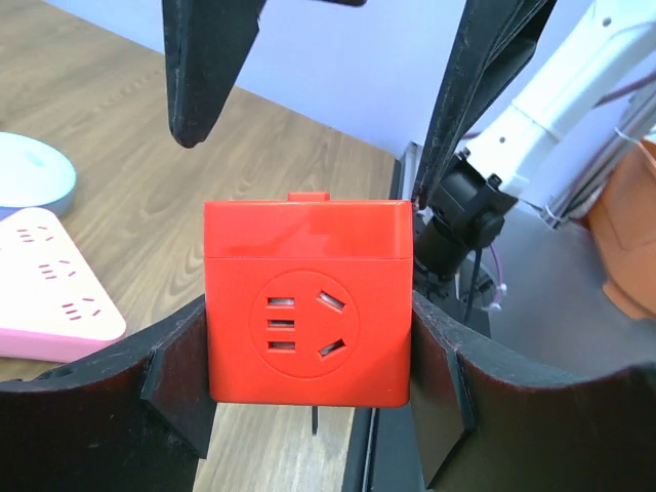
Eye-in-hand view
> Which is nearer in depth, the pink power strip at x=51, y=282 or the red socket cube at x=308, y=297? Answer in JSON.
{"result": "red socket cube"}
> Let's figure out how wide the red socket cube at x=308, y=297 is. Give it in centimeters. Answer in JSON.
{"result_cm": 5.9}
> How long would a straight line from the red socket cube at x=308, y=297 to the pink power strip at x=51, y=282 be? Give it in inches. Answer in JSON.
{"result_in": 10.5}
